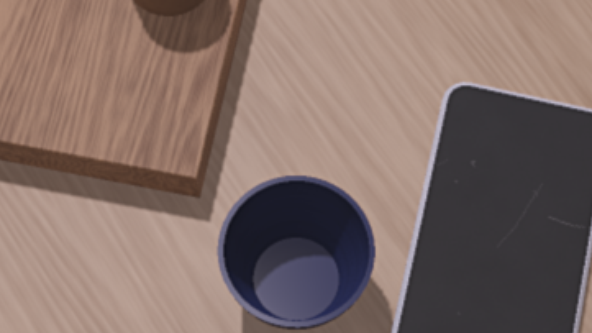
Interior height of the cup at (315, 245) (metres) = 0.041
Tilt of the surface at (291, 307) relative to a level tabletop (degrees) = 0
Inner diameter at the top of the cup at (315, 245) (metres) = 0.056
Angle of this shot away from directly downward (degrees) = 20
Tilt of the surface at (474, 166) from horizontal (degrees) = 0
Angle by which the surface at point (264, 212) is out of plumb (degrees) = 14
